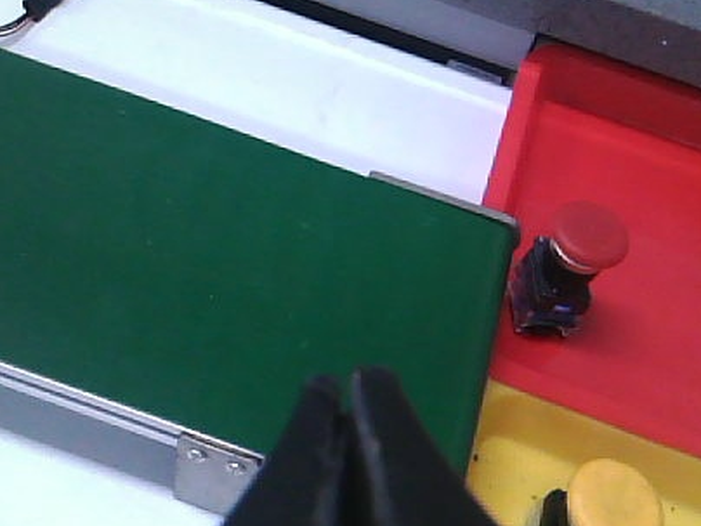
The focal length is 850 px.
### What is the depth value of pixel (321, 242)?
Looks like 390 mm.

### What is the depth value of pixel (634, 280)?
Looks like 499 mm.

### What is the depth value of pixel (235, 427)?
Looks like 335 mm.

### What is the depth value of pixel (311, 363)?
Looks like 356 mm.

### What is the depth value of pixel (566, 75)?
Looks like 547 mm.

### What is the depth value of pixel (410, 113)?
Looks like 537 mm.

